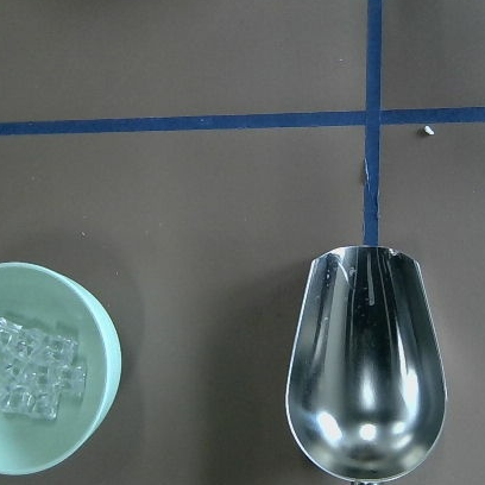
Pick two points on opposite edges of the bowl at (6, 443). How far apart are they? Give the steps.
Actual size ≈ 13.6 cm
Opposite edges: (26, 263), (26, 473)
Apparent size = 473 - 263 = 210 px
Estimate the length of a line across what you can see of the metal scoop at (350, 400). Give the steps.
Actual size ≈ 9.8 cm
Opposite edges: (285, 400), (445, 400)
Apparent size = 445 - 285 = 160 px
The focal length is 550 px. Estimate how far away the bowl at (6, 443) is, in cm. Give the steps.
Depth = focal length · actual size / apparent size = 550 · 13.6 / 210 = 35.6 cm
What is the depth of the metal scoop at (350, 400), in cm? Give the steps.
Depth = focal length · actual size / apparent size = 550 · 9.8 / 160 = 33.7 cm
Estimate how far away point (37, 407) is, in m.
0.40
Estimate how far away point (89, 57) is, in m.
0.41
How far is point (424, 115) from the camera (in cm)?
37.6
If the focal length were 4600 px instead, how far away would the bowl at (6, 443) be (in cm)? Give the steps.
Depth = focal length · actual size / apparent size = 4600 · 13.6 / 210 = 297.9 cm
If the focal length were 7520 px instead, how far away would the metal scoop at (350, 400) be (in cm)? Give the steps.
Depth = focal length · actual size / apparent size = 7520 · 9.8 / 160 = 460.6 cm
